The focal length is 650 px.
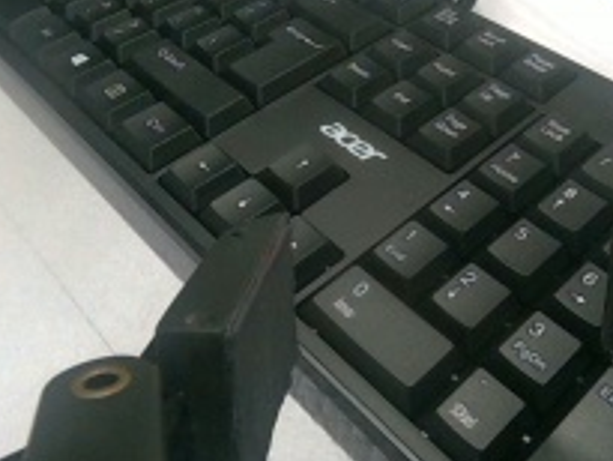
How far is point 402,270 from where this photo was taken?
0.490 feet

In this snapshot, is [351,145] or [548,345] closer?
[548,345]

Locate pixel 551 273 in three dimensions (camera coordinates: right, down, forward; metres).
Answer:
(0.058, 0.010, 0.146)

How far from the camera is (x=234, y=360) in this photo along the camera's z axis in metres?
0.073

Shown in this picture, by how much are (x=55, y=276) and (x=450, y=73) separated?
0.126m

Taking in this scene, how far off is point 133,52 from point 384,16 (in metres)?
0.086

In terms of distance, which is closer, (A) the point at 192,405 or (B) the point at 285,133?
(A) the point at 192,405

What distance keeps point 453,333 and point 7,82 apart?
193mm

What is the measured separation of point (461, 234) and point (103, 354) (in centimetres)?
9.2

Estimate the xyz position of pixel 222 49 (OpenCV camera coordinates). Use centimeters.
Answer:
(-2.6, -5.8, 21.4)

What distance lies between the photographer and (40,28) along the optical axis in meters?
0.239

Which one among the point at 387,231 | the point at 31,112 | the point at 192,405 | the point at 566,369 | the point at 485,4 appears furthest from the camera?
the point at 485,4

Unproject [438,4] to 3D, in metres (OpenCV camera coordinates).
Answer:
(0.047, -0.080, 0.224)

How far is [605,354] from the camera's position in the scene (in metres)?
0.132

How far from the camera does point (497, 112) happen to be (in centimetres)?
17.9

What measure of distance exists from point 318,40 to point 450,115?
5.6 centimetres

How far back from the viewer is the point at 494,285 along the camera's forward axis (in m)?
0.142

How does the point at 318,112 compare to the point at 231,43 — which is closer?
the point at 318,112

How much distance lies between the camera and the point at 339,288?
0.488 feet

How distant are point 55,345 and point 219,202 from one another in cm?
5.3

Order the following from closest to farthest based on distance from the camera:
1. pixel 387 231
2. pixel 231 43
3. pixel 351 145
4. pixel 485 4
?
pixel 387 231 < pixel 351 145 < pixel 231 43 < pixel 485 4

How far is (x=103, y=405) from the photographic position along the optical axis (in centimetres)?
6.7

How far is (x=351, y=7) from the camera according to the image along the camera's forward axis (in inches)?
8.83
